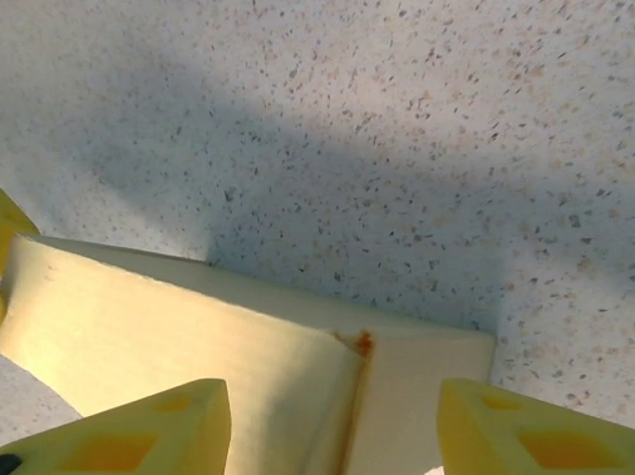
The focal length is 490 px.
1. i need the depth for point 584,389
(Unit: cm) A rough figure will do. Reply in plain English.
Looking through the camera, point 584,389 is about 16 centimeters away.
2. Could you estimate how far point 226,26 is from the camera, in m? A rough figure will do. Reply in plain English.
The distance between the lens and point 226,26 is 0.29 meters.
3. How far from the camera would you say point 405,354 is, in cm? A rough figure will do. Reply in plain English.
The range from the camera to point 405,354 is 11 centimeters.
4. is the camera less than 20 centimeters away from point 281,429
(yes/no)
Yes
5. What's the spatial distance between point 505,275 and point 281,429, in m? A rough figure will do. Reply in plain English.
The distance from point 505,275 to point 281,429 is 0.11 meters.
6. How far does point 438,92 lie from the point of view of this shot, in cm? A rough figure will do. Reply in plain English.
Point 438,92 lies at roughly 21 centimeters from the camera.
